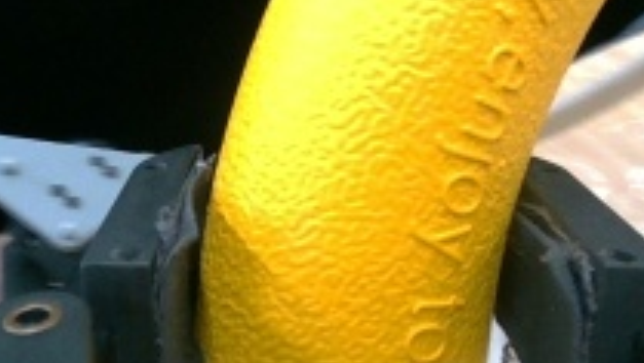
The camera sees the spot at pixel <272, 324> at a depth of 8.1 centimetres.
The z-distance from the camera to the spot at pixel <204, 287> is 8.6 centimetres.
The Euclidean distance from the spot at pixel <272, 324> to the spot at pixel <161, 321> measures 1.4 centimetres.
